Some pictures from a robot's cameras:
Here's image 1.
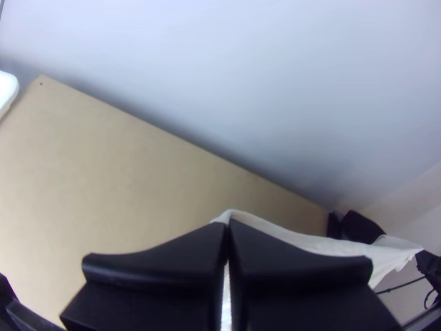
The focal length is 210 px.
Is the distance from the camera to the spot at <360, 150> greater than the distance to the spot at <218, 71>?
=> Yes.
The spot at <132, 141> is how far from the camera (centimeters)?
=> Roughly 39.7 cm.
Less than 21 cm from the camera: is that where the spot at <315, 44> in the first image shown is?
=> No.
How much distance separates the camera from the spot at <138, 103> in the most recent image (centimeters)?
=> Its depth is about 53.7 cm.
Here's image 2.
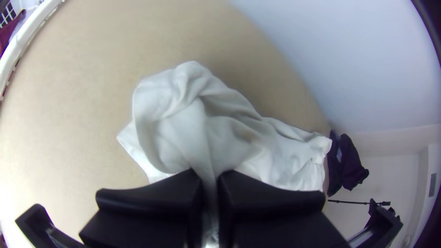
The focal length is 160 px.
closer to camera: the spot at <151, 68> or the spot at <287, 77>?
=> The spot at <151, 68> is nearer.
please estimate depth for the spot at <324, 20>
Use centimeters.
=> About 29.9 cm from the camera.
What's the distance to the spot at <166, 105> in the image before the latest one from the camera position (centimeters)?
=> I'd say 54.7 cm.
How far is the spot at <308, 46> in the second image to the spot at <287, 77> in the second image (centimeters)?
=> About 20.8 cm apart.
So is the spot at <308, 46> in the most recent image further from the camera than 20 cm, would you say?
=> Yes.
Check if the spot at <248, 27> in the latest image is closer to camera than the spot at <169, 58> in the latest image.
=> No.
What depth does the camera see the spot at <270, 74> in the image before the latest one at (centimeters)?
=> About 47.3 cm.
